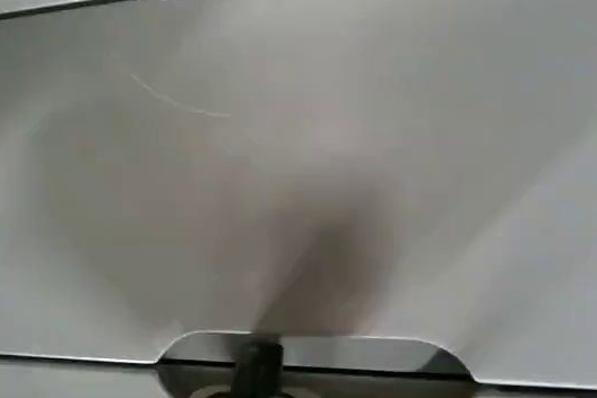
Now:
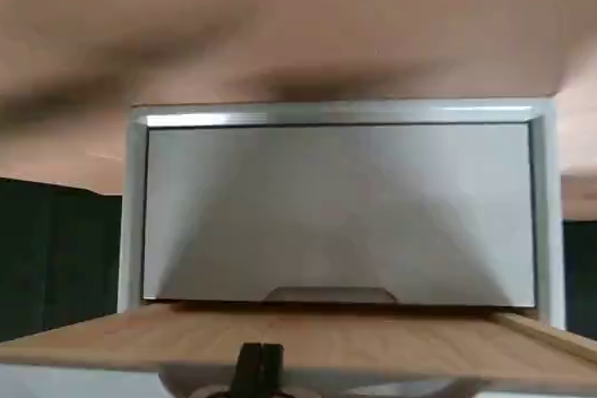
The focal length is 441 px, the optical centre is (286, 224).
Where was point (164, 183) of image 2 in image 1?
out of view
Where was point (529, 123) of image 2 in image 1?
out of view
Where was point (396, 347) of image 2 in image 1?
out of view
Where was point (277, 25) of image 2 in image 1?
out of view
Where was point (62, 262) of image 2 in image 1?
hidden
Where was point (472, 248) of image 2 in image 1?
out of view
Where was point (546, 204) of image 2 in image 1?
out of view
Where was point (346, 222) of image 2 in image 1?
[340, 182]
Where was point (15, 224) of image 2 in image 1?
out of view
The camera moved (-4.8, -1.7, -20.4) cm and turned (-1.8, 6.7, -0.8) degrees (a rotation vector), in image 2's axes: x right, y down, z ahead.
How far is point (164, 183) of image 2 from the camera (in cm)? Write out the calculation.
Same point in image 1: out of view, so can't triangulate
Estimated depth ≈ 37.8 cm
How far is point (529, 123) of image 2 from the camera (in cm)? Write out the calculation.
Same point in image 1: out of view, so can't triangulate
Estimated depth ≈ 34.9 cm
